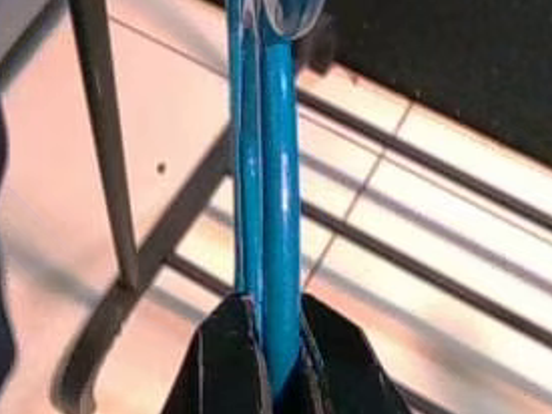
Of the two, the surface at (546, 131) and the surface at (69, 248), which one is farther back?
The surface at (546, 131)
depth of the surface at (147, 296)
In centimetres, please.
83.5 centimeters
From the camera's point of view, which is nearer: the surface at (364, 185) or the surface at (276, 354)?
The surface at (276, 354)
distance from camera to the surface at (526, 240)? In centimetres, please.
91.2 centimeters
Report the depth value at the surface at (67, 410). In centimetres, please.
76.6 centimeters
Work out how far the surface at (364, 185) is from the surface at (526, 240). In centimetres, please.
18.4 centimeters
